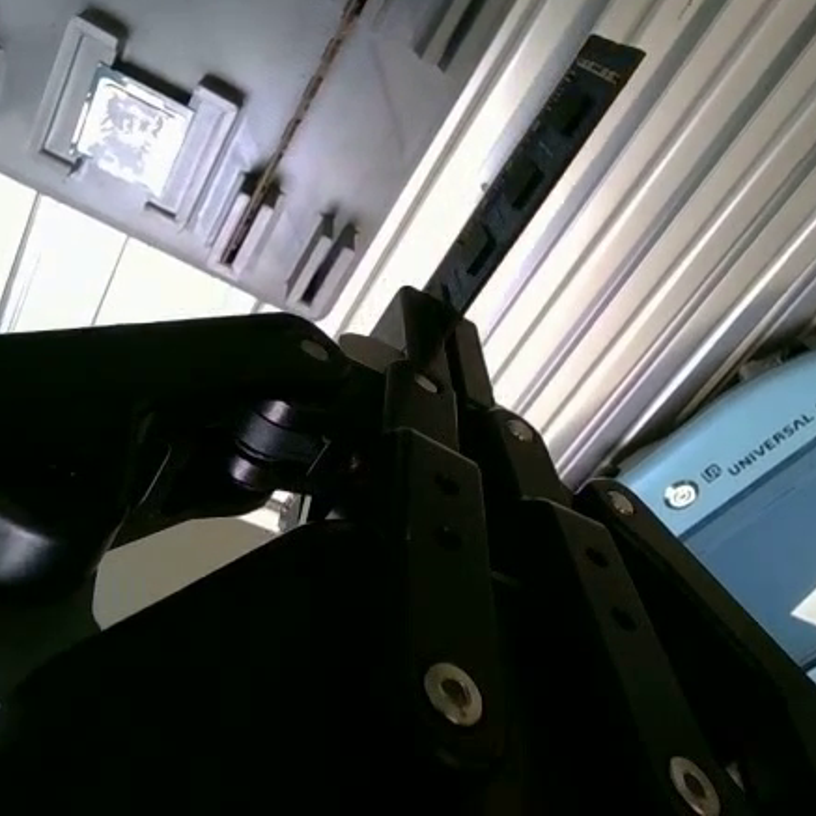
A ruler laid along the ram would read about 59 mm.
